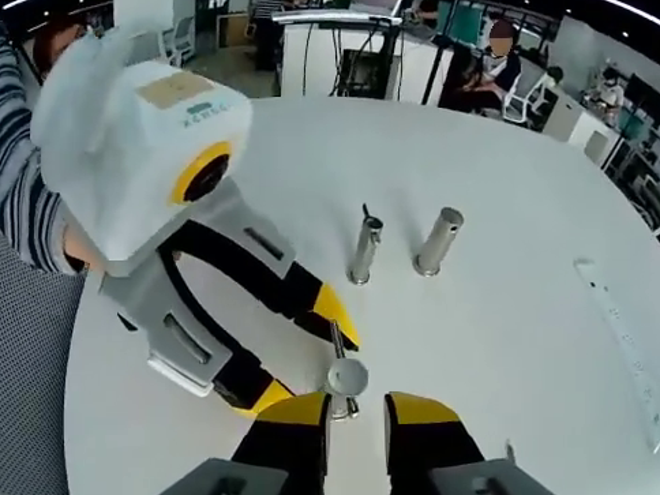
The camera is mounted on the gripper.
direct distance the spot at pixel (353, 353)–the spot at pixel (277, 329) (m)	0.058
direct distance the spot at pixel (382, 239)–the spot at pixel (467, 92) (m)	2.275
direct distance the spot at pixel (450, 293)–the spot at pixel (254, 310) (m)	0.166
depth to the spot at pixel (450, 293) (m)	0.236
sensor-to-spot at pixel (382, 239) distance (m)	0.271
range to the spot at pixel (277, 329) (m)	0.203
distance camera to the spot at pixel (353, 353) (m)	0.195
